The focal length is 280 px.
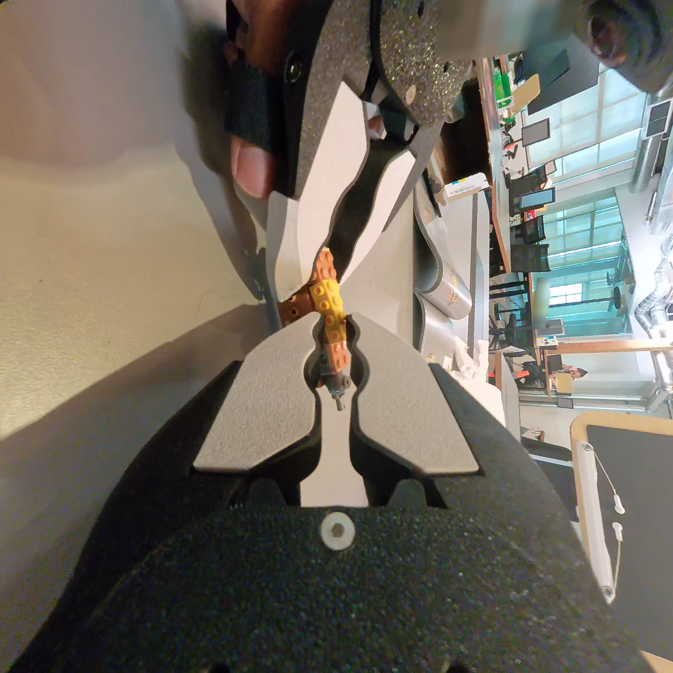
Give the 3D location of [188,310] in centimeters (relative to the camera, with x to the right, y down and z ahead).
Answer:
(-6.8, -1.2, 13.0)

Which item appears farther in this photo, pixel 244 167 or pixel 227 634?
pixel 244 167

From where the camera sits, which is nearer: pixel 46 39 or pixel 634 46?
pixel 634 46

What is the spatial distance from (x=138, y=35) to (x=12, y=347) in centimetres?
13.9

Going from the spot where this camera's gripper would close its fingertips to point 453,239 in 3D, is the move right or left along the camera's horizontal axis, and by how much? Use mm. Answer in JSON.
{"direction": "right", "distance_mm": 214}

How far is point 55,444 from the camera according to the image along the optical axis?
93 millimetres

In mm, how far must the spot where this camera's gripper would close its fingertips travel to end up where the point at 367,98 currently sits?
90

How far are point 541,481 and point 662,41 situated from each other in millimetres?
113

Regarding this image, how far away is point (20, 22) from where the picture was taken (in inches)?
3.69

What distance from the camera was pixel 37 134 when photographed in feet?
0.31

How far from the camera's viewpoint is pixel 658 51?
74mm

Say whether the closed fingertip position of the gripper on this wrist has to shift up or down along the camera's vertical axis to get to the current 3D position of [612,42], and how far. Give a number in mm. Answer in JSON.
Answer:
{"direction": "up", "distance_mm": 76}

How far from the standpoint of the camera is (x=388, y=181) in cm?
14.2

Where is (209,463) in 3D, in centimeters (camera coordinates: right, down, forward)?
(-2.9, 2.9, 6.4)

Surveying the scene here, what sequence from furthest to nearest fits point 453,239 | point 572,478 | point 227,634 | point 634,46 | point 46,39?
1. point 572,478
2. point 453,239
3. point 46,39
4. point 634,46
5. point 227,634

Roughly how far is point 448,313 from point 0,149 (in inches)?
16.17

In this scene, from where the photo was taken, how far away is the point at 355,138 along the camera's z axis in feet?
0.37

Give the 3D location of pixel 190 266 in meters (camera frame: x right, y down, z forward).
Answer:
(-0.069, -0.033, 0.132)

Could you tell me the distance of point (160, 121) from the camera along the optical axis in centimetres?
12.7

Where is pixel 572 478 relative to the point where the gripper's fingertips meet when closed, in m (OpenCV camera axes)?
(1.639, 0.998, 1.819)

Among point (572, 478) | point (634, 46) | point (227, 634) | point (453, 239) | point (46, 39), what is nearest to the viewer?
point (227, 634)

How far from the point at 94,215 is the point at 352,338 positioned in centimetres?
10.8

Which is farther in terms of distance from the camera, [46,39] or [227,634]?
[46,39]

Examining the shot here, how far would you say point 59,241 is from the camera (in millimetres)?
97

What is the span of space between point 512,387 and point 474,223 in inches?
66.11

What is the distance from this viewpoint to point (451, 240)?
502 mm

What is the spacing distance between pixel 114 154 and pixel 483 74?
1.796 ft
